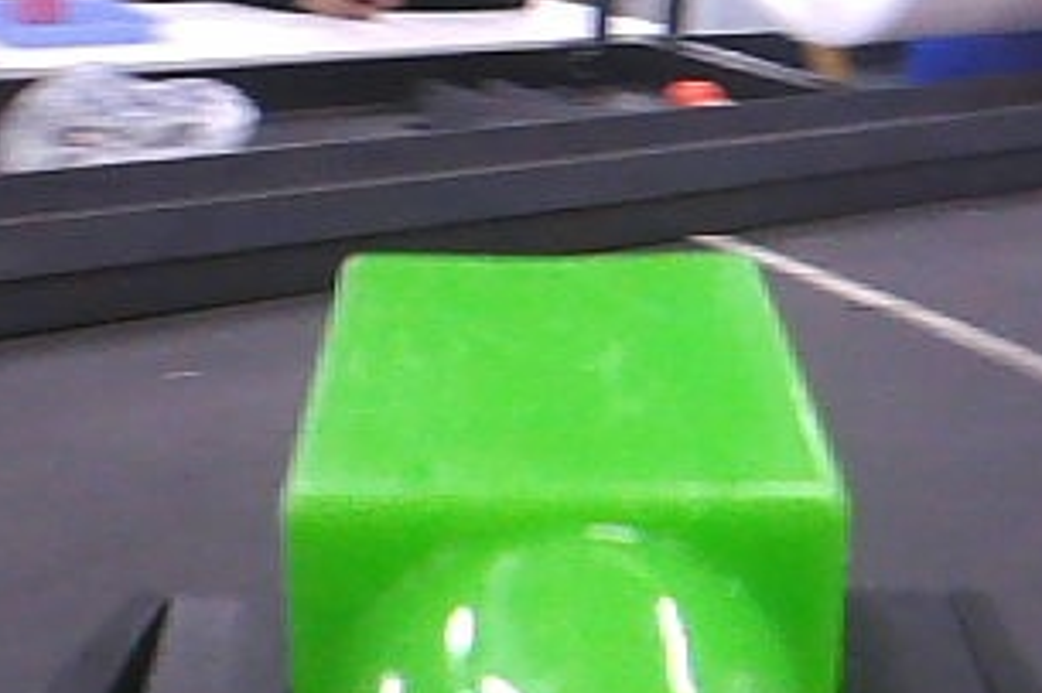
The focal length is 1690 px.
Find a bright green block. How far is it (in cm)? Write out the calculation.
Location: (572, 503)
Endpoints: (295, 684), (838, 684)
Size in the image = 838 - 295 = 543 px
Real size ≈ 3.2 cm
Distance = focal length · real size / size in the image = 1690 · 3.2 / 543 = 10.0 cm
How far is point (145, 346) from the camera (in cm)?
112.4
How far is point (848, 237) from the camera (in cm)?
145.0
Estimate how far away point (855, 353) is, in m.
1.173
